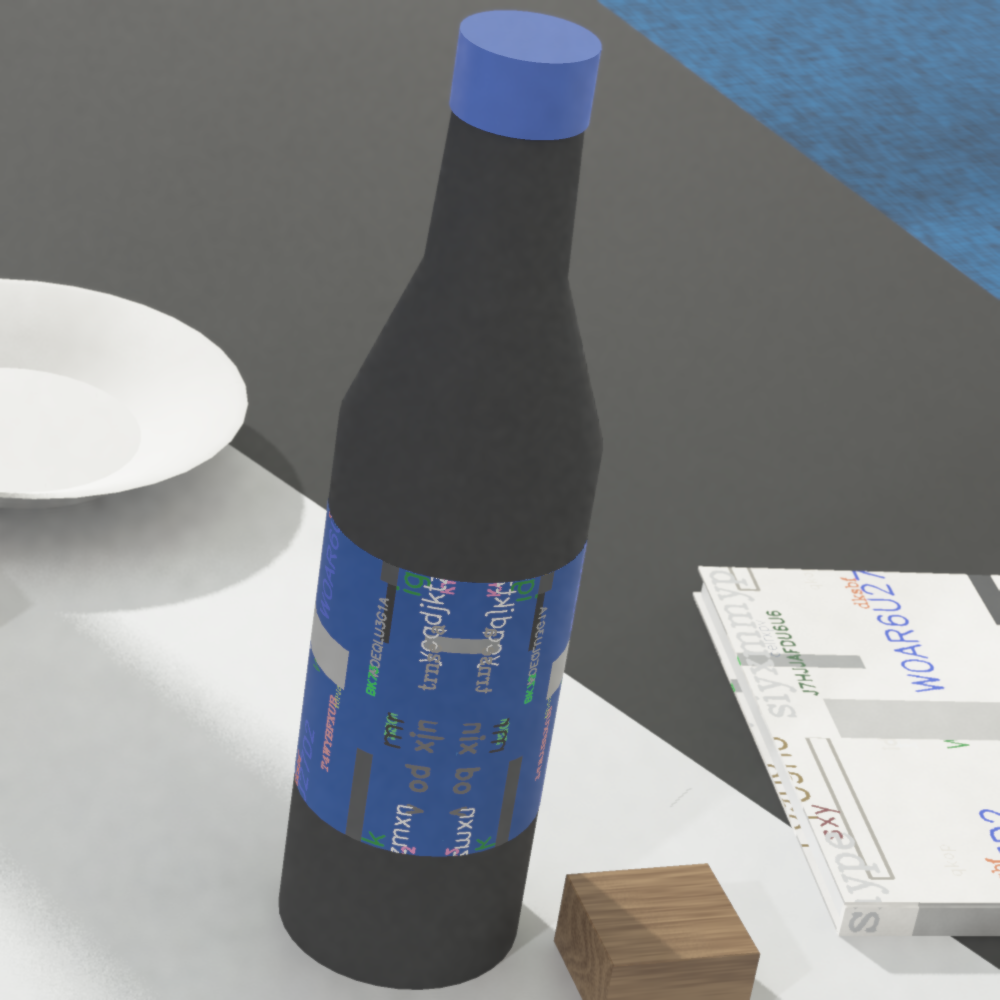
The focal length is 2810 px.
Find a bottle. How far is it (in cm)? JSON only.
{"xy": [453, 545], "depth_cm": 61.4}
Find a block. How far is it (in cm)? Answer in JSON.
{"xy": [654, 936], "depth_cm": 67.1}
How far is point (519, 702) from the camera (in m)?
0.64
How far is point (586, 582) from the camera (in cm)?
85.3
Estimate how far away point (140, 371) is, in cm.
91.0
